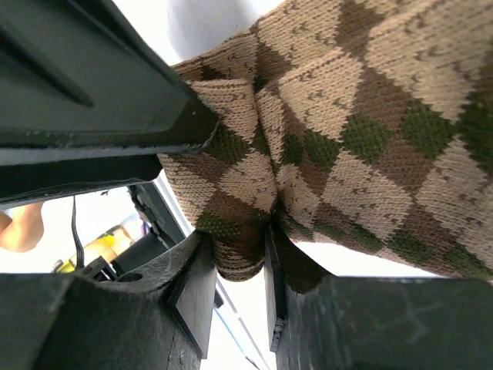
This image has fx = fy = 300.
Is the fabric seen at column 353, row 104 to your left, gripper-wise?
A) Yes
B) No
B
